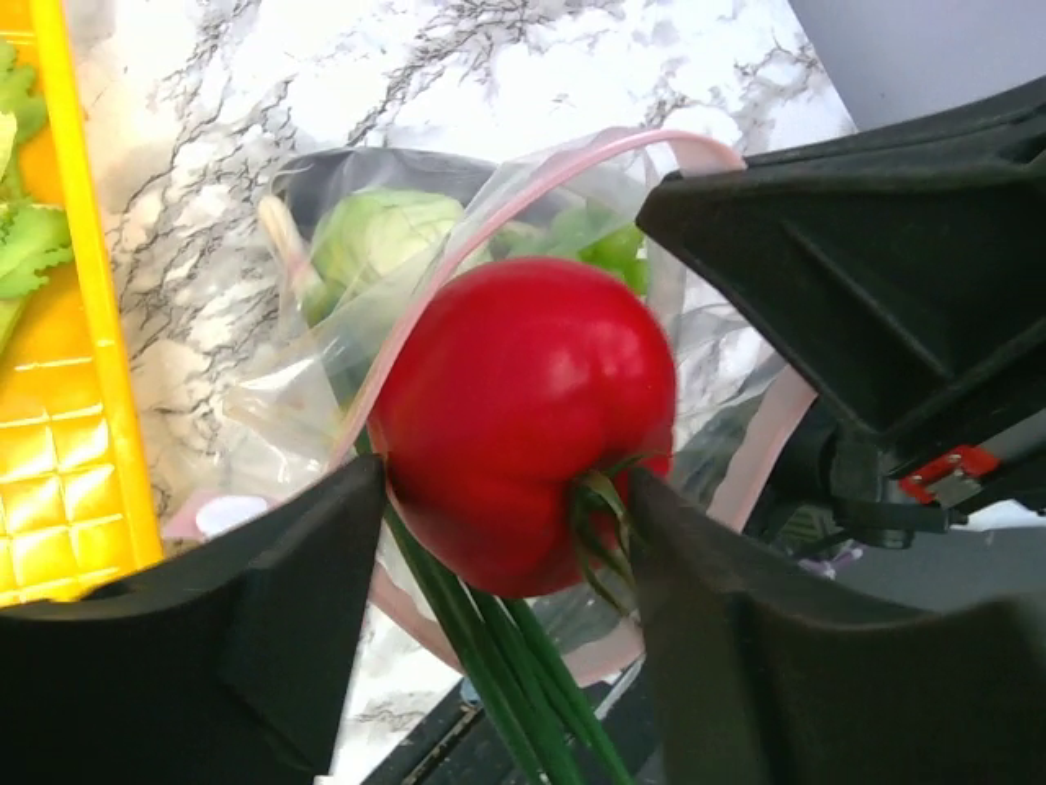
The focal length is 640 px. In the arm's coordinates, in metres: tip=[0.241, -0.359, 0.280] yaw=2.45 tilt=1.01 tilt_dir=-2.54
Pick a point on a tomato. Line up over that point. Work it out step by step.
Tomato: at (531, 380)
Going straight down, the gripper lands at: (500, 481)
Offset right in the image ≈ -0.002 m
Offset up in the image ≈ 0.021 m
Image right, in the arm's axes = (cos(yaw), sin(yaw)) = (cos(2.45), sin(2.45)) = (-0.770, 0.638)
Image up, in the arm's axes = (-sin(yaw), cos(yaw)) = (-0.638, -0.770)
Move = offset right * image right + offset up * image up = -0.002 * (-0.770, 0.638) + 0.021 * (-0.638, -0.770) = (-0.012, -0.017) m
Target = tip + move = (0.241, -0.359) + (-0.012, -0.017) = (0.229, -0.376) m
Distance to move = sqrt((-0.012)^2 + (-0.017)^2) = 0.021 m
Lined up already (within 0.02 m)? 0.021 >= 0.02, so no
